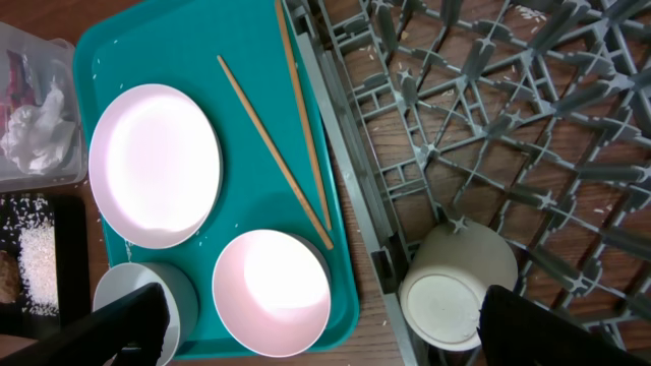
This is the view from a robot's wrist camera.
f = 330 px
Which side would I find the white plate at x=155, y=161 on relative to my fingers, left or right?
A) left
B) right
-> A) left
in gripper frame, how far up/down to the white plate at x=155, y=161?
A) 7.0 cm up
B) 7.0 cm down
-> B) 7.0 cm down
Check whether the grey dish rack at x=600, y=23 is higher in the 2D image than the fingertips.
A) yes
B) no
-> A) yes
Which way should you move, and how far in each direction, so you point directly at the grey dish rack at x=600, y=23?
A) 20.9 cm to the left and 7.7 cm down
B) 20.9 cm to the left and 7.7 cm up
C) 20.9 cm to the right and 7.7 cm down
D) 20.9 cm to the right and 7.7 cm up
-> D) 20.9 cm to the right and 7.7 cm up
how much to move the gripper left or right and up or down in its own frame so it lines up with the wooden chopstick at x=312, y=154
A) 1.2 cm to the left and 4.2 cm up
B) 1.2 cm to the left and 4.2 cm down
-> B) 1.2 cm to the left and 4.2 cm down
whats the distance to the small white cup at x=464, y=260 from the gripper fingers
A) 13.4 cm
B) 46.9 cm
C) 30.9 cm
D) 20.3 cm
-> A) 13.4 cm
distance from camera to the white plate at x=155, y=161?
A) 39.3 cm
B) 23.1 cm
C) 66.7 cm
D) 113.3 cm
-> A) 39.3 cm
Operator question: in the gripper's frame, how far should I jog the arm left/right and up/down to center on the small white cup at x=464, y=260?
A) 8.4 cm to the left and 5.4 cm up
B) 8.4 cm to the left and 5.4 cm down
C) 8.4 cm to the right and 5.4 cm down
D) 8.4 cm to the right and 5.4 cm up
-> C) 8.4 cm to the right and 5.4 cm down
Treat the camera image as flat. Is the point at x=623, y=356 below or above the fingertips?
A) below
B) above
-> A) below
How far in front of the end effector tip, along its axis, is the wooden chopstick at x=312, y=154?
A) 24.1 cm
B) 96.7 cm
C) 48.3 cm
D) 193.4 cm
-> A) 24.1 cm
